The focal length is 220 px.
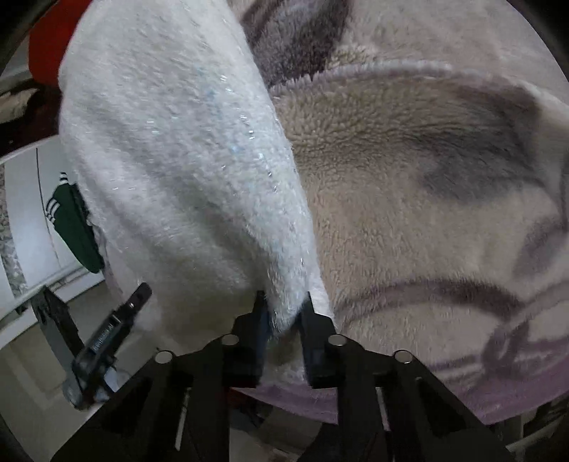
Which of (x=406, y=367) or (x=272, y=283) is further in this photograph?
(x=272, y=283)

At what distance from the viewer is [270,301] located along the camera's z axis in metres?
0.095

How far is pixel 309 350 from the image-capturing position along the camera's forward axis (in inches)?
2.76

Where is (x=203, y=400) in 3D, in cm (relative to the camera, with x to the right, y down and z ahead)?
(-2.2, 4.4, 4.7)

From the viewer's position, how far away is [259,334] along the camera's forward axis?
0.076 metres

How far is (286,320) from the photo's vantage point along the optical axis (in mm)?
95

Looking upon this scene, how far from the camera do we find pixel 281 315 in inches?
3.72

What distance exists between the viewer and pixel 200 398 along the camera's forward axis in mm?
47

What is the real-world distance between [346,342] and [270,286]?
40 mm

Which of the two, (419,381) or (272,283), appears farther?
(272,283)

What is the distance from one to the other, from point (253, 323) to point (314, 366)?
0.029 m

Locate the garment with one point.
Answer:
(171, 149)

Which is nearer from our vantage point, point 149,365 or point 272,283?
point 149,365

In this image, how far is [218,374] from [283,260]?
51mm

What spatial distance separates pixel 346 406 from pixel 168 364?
0.190ft

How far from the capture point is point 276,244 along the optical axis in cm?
8.7

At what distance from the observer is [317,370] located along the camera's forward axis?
0.062m

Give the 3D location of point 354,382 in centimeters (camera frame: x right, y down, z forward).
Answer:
(2.1, 4.1, 5.2)
